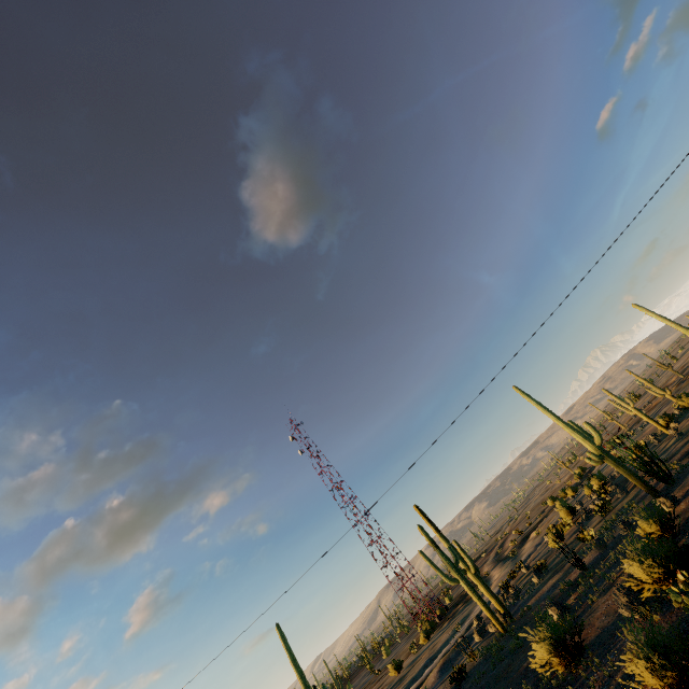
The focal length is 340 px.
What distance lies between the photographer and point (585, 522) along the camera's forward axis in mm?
33562

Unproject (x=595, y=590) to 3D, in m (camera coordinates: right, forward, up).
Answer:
(12.78, 17.52, -12.51)

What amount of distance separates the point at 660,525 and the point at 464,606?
55.1 m

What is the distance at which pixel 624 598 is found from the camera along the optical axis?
12562 mm

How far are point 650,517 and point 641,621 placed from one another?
561cm

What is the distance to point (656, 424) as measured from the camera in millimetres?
39250

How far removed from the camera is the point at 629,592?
12484 millimetres

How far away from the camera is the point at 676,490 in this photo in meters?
20.4

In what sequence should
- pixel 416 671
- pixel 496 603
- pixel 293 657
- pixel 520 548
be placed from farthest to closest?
pixel 520 548
pixel 416 671
pixel 496 603
pixel 293 657

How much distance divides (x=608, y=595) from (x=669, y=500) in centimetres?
650

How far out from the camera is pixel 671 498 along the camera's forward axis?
59.9 ft

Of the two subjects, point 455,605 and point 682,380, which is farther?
point 682,380

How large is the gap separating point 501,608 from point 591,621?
13166 mm

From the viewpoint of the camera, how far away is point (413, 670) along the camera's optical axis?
144 ft

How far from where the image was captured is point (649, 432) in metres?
53.5

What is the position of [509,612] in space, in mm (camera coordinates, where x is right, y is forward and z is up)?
(12329, 25703, -19960)

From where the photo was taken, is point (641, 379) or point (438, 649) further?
point (641, 379)

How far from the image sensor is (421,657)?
49781 millimetres

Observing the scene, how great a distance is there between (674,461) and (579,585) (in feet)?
40.4

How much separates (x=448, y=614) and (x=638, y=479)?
63778mm

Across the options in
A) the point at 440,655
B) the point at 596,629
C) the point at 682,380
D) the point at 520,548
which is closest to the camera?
the point at 596,629

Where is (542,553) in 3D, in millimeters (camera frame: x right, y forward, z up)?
(21898, 38188, -23211)

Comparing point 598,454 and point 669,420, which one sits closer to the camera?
point 598,454
